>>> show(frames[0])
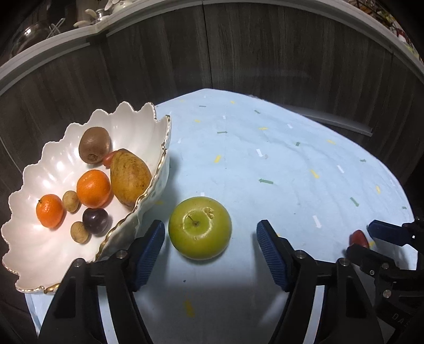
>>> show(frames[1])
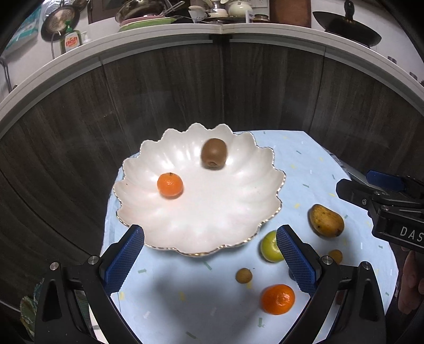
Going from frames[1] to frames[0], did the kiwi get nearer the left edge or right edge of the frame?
Left edge
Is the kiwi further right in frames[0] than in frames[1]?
No
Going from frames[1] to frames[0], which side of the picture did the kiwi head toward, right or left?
Left
